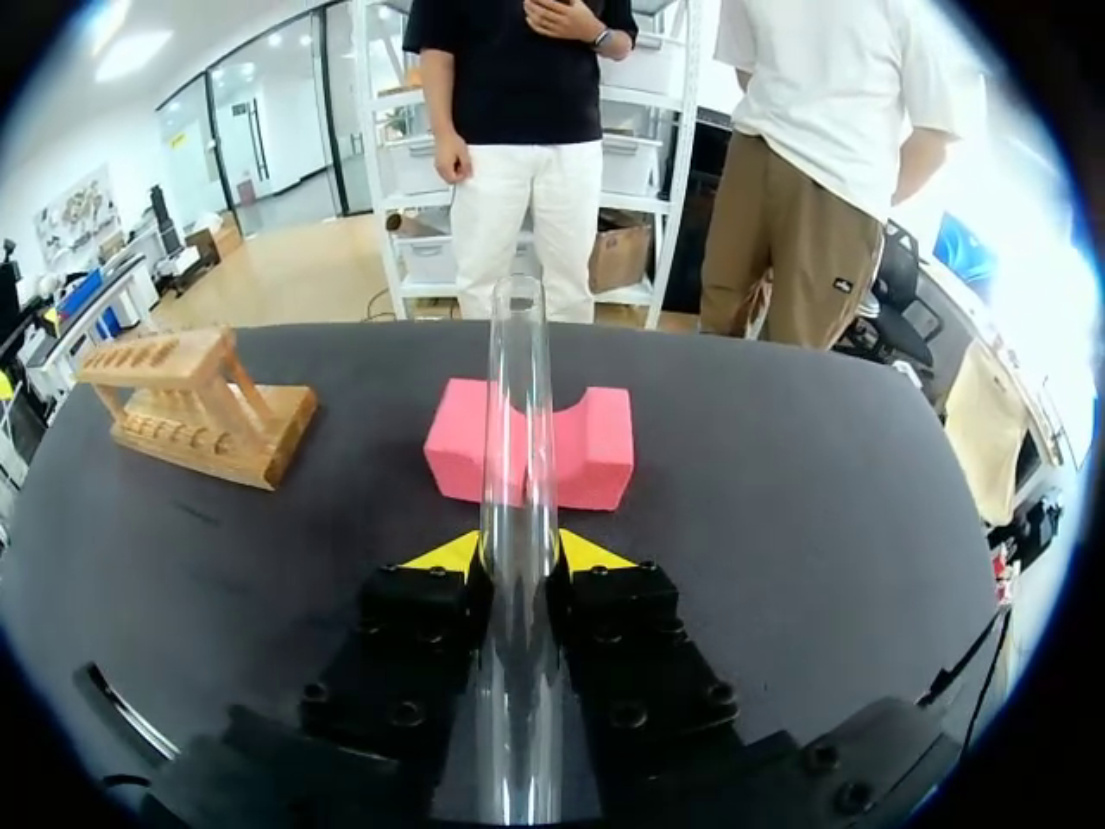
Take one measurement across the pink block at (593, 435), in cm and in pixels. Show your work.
Real size ~ 5.5 cm
Endpoints: (593, 387), (593, 510)
Size in the image = 510 - 387 = 123 px
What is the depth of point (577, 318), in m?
1.137
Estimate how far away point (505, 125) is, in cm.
63.1
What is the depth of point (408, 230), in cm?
126.0
